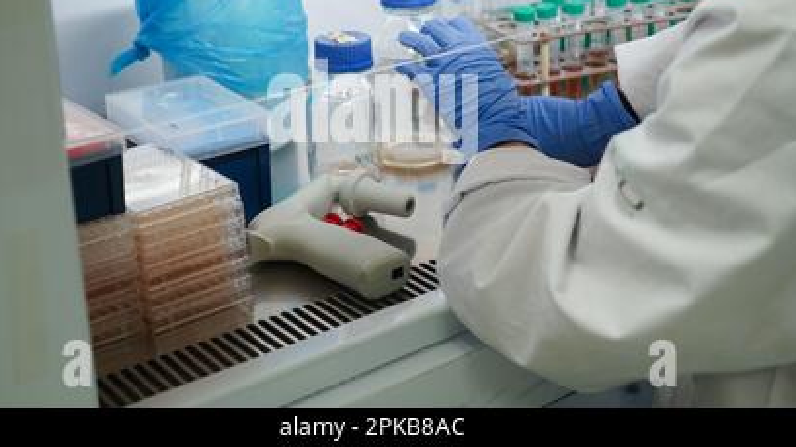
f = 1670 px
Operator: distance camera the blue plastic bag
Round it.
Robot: That's 5 ft.
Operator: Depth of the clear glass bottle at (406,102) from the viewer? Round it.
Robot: Close to 5 ft.
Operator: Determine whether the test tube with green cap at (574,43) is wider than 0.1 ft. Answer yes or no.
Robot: no
